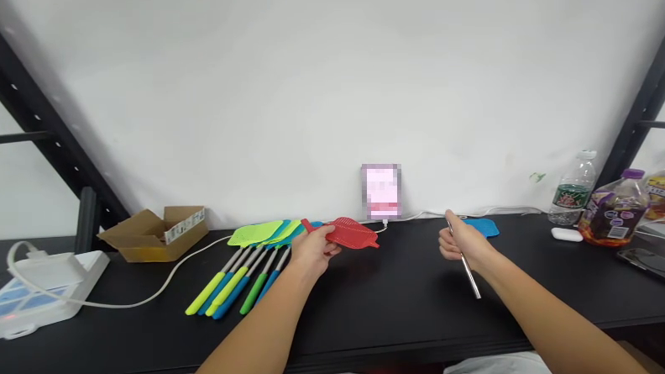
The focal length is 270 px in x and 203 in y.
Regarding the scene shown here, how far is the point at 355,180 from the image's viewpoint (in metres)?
0.653

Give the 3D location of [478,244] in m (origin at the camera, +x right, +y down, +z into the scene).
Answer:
(0.210, 0.110, 0.343)

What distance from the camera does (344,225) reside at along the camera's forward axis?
0.516m

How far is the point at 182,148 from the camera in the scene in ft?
2.199

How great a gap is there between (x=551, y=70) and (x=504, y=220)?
18.29 inches

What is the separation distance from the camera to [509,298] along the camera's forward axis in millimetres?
290

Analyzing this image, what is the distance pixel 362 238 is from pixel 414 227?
0.235 meters

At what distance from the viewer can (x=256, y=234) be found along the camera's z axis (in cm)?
63.2

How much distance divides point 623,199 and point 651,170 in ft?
1.026

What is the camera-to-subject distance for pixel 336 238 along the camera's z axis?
1.564 feet

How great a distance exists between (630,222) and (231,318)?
70.8 cm

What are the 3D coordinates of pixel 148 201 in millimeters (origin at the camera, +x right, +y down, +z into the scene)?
(-392, 48, 719)

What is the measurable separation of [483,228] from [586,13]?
570mm

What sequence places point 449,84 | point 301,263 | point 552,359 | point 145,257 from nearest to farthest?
point 552,359 < point 301,263 < point 449,84 < point 145,257

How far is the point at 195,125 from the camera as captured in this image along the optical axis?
649 mm

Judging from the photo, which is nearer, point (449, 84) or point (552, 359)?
point (552, 359)

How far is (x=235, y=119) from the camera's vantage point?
0.635 m

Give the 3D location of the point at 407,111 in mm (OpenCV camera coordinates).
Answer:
(165, -217, 578)

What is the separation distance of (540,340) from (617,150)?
0.628 metres

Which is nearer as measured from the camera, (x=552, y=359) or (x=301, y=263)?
(x=552, y=359)

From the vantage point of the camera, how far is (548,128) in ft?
1.750

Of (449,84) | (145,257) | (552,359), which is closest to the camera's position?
(552,359)

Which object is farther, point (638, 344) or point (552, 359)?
point (638, 344)
